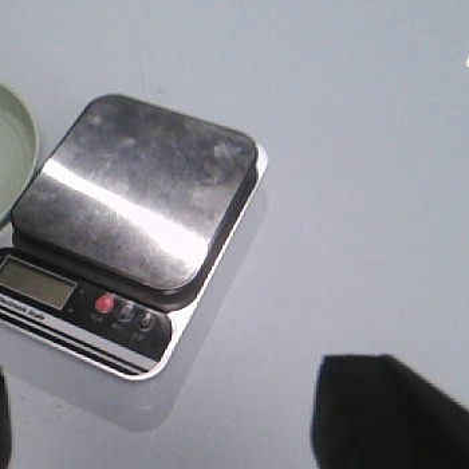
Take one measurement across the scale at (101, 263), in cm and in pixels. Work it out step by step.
True size ≈ 13.9 cm
Edge pixels: (31, 183), (210, 274)
Size in pixels = √((210 − 31)² + (274 − 183)²) = 201 px
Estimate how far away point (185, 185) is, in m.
0.45
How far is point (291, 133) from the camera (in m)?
0.52
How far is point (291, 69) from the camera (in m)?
0.57
